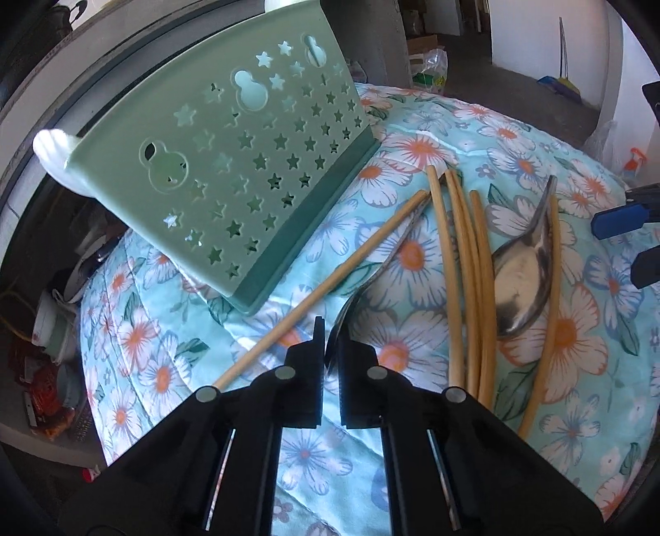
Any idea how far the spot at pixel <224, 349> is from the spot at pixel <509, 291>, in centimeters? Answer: Somewhere around 17.4 cm.
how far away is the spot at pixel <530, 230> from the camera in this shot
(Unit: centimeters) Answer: Close to 12.3 cm.
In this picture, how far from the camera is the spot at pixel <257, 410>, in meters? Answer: The spot at pixel <257, 410> sits about 0.061 m away.
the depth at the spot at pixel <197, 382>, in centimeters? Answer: Roughly 13.6 cm.
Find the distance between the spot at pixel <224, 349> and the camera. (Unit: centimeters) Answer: Depth: 14.5 cm.
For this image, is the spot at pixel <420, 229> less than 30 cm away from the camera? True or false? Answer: True.
